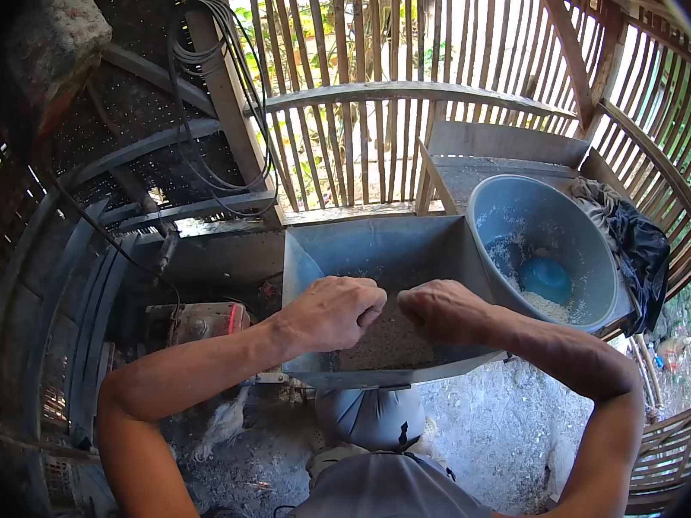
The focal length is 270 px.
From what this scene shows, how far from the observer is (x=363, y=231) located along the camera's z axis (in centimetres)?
41.4

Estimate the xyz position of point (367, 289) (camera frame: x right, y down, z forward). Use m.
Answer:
(0.022, 0.031, 0.275)

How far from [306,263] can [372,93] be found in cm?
62.9

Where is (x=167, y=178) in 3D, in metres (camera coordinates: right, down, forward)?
(-0.806, -0.363, 0.960)

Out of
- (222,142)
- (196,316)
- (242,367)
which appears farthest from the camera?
(222,142)

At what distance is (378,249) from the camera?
439 mm

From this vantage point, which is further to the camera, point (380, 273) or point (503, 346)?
point (380, 273)

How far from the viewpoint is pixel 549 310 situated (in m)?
0.486

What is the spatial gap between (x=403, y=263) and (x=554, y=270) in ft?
1.501

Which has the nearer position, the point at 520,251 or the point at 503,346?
the point at 503,346

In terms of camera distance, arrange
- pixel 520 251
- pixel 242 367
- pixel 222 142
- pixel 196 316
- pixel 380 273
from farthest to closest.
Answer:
pixel 222 142
pixel 196 316
pixel 520 251
pixel 380 273
pixel 242 367

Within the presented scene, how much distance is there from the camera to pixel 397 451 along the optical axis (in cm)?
40.4

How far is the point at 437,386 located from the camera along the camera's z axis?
1118 mm

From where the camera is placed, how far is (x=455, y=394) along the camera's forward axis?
113.8 cm

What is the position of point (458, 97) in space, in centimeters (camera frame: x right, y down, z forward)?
(40.3, -57.3, 75.3)

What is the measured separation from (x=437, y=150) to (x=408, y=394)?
0.884 meters

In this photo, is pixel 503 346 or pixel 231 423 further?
pixel 231 423

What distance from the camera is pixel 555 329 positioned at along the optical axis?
8.58 inches

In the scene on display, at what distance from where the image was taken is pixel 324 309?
256mm

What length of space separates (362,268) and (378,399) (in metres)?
0.507

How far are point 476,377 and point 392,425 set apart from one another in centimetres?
75.6

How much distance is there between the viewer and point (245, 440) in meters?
1.052

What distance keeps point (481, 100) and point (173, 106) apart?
1.123 metres
